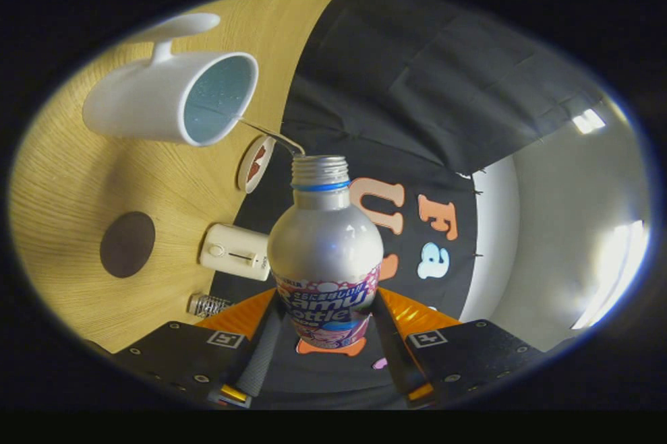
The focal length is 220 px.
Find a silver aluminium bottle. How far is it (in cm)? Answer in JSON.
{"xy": [324, 251], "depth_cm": 9.9}
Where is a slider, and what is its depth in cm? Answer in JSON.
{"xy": [251, 259], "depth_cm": 48.4}
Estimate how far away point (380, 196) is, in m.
0.959
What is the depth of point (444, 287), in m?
0.898
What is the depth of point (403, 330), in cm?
8.7
